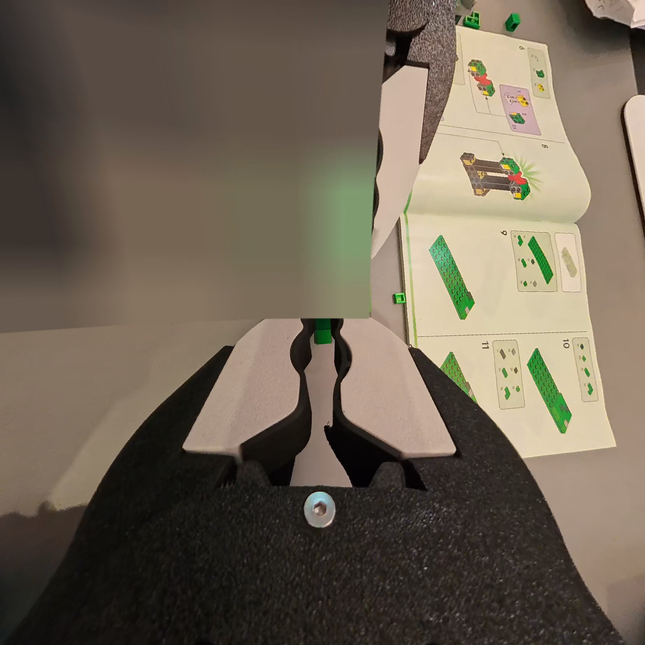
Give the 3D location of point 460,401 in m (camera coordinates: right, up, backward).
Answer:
(0.038, -0.022, -0.075)

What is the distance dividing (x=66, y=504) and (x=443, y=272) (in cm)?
29.3

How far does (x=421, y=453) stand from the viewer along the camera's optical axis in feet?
0.206

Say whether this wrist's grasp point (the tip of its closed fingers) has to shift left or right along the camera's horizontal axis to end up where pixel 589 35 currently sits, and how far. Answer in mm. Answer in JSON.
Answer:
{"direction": "right", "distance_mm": 286}

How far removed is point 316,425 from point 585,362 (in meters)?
0.239

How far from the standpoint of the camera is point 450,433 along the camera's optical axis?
0.219 ft

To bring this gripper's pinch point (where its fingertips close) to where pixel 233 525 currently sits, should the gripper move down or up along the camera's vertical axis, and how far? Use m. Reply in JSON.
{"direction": "down", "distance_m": 0.045}

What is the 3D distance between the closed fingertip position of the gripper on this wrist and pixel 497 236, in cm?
18.7

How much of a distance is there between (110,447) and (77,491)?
28 millimetres

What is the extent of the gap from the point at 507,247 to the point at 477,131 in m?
0.105

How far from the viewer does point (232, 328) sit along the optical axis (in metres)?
0.186

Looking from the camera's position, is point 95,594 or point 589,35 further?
point 589,35

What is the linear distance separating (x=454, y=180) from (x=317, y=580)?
0.255m

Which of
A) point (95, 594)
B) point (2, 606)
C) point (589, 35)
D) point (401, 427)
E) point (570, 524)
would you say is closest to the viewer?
point (95, 594)

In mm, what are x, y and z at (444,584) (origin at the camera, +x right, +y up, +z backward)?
(19, -40, -41)

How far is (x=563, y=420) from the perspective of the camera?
22.3 cm

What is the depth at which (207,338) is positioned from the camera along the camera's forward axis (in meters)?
0.183

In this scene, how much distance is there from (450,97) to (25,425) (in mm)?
398

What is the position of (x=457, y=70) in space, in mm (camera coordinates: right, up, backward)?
(125, 233, -250)

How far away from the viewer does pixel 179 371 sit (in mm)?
177

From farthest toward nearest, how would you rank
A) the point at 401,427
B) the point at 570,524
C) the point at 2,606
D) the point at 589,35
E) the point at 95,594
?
the point at 589,35
the point at 570,524
the point at 2,606
the point at 401,427
the point at 95,594

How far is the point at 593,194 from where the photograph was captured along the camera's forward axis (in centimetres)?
26.3

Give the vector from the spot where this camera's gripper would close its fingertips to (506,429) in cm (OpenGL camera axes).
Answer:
(14.4, -9.4, -6.9)

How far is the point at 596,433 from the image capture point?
0.226 meters

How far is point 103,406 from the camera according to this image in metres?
0.166

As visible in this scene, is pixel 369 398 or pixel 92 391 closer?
pixel 369 398

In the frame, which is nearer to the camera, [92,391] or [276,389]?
[276,389]
